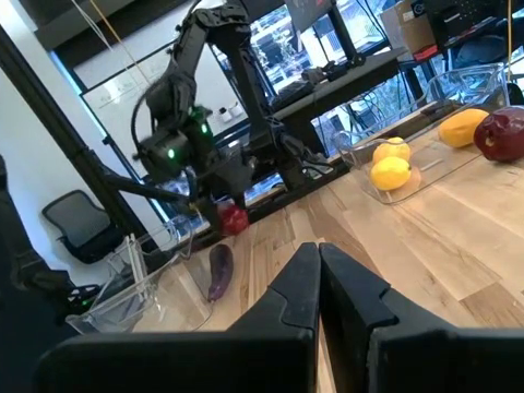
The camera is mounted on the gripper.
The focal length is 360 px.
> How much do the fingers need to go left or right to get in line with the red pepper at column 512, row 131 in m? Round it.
right by 0.27 meters
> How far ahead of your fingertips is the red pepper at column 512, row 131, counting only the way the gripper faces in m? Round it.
0.35 meters
